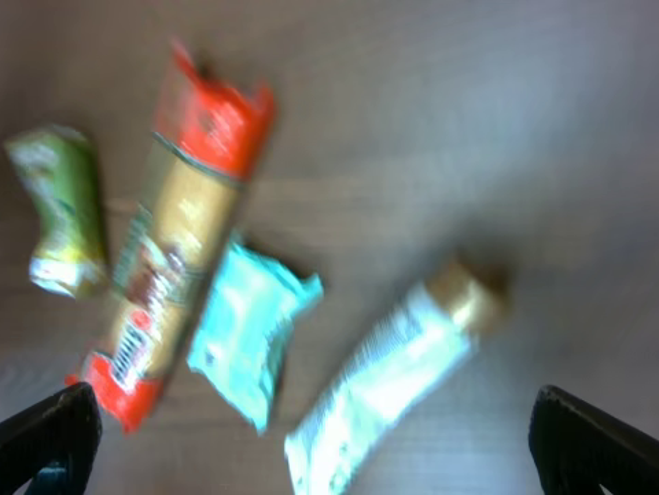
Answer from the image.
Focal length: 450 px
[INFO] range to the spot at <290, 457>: 33.4 cm
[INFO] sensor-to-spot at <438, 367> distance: 27.1 cm
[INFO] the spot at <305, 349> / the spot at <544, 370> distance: 16.5 cm
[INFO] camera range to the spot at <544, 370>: 28.7 cm
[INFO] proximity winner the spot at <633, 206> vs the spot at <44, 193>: the spot at <633, 206>
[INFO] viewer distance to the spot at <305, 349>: 34.3 cm
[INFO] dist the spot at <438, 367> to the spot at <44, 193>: 33.8 cm
